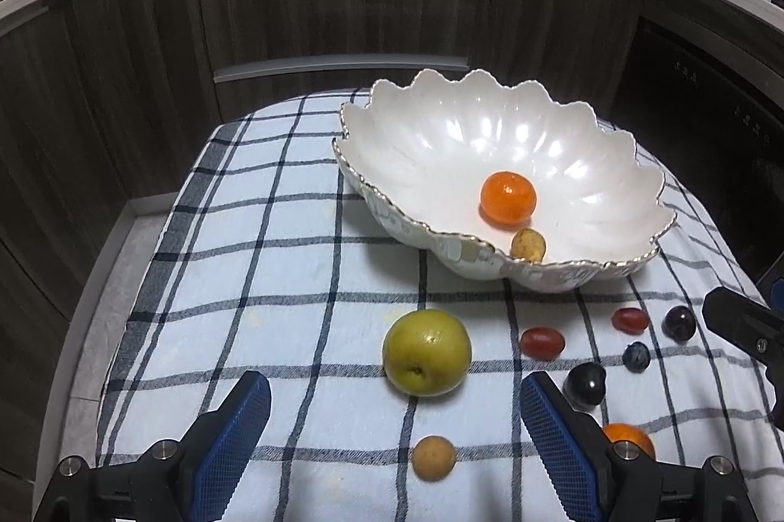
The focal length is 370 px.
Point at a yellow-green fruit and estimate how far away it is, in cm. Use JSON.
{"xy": [427, 352], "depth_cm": 17.6}
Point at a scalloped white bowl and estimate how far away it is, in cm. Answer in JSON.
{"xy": [421, 149], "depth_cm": 34.2}
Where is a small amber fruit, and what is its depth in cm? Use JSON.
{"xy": [507, 198], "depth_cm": 26.5}
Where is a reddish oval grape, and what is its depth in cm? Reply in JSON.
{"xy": [544, 344], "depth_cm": 21.2}
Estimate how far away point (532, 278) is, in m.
0.204
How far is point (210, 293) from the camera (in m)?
0.236
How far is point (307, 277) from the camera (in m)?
0.251
